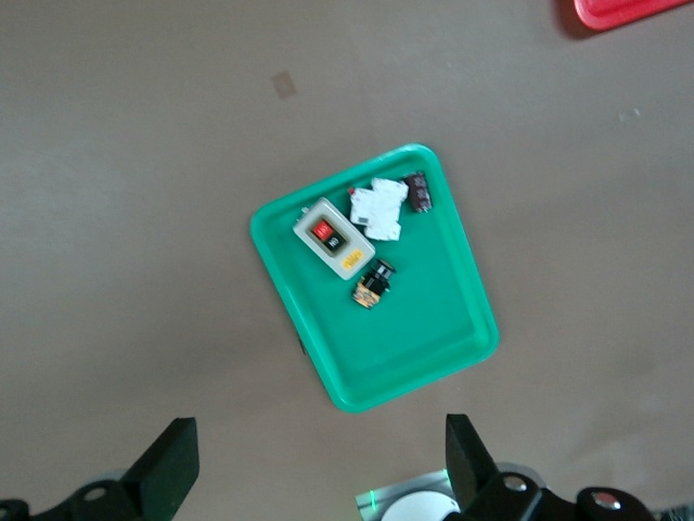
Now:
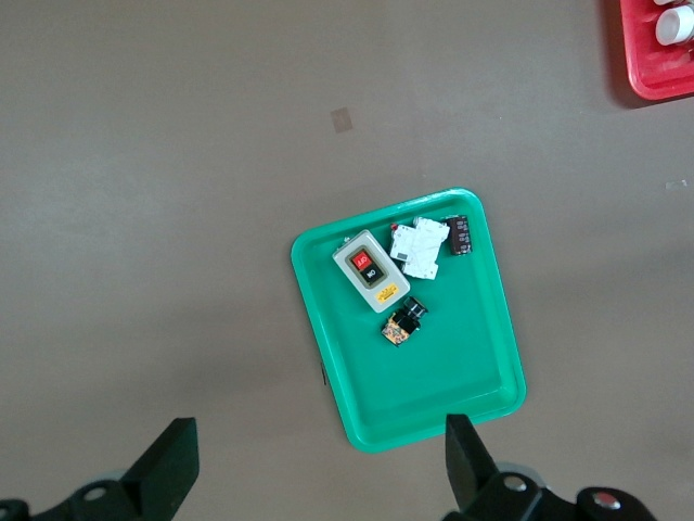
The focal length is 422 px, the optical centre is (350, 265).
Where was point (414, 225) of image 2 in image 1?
[372, 187]
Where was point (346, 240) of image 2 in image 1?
[304, 211]
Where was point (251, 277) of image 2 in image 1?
[213, 259]
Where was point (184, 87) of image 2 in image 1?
[109, 66]
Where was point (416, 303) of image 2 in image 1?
[383, 265]
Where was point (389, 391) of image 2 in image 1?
[367, 352]
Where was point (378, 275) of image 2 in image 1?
[341, 242]
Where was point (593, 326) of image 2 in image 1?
[558, 265]
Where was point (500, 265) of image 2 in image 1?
[462, 217]
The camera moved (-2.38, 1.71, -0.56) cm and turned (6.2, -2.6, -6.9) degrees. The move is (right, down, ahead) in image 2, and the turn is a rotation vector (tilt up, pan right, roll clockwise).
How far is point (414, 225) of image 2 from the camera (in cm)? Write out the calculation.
Match in image 1: (372, 187)
Lens distortion: small
Without the rotation = (372, 187) rotated by (-6.2, 2.6, 6.9) degrees = (397, 237)
Parallax in x = 397 - 414 = -17 px
Pixels from centre = 397 - 350 = 47 px
Depth = (focal length · move right - pixels from centre · move ahead) / parallax = (422 · (-2.38) - 47 · (-0.56)) / (-17) = (-1004.36 - (-26.32)) / (-17) = -978.04 / (-17) = 57.5 cm
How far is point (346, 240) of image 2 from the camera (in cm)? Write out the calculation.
Match in image 1: (304, 211)
Lens distortion: small
Without the rotation = (304, 211) rotated by (-6.2, 2.6, 6.9) degrees = (328, 253)
Parallax in x = 328 - 346 = -18 px
Pixels from centre = 328 - 350 = -22 px
Depth = (focal length · move right - pixels from centre · move ahead) / parallax = (422 · (-2.38) - (-22) · (-0.56)) / (-18) = (-1004.36 - 12.32) / (-18) = -1016.68 / (-18) = 56.5 cm
